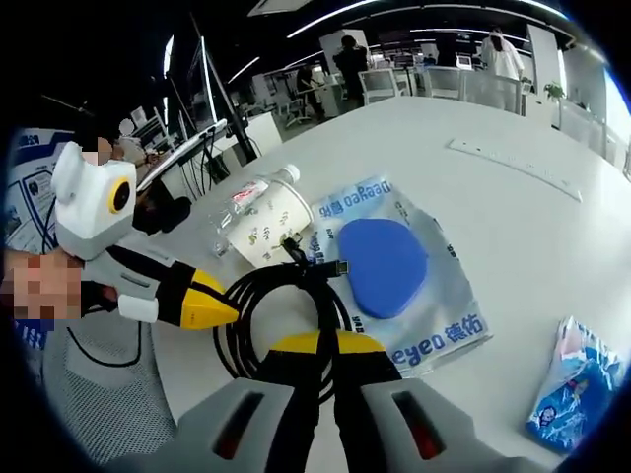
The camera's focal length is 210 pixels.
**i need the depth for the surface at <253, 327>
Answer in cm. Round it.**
~17 centimetres

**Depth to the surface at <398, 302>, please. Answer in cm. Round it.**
~15 centimetres

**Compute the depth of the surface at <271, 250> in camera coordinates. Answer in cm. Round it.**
~21 centimetres

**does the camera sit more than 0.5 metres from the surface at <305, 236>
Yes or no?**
no

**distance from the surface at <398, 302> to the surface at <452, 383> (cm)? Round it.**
~8 centimetres

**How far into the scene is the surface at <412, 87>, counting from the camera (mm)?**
~2517 millimetres

